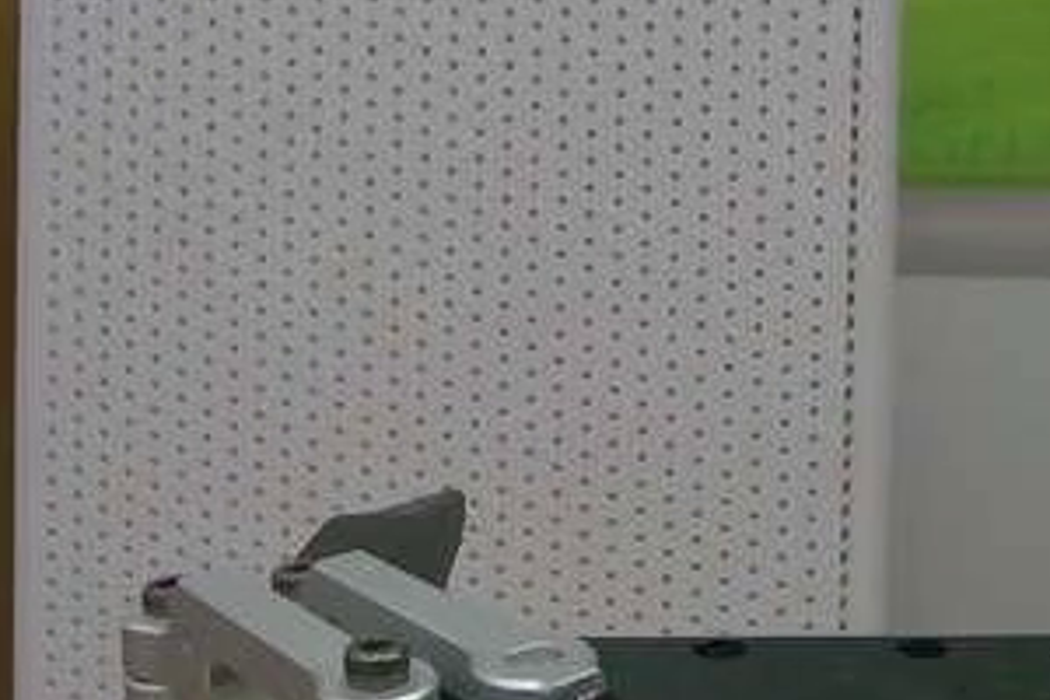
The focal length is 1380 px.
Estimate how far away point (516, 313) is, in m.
0.817
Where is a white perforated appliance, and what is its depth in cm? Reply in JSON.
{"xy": [460, 43], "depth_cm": 81.5}
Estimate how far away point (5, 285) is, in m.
0.940
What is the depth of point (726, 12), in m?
0.800
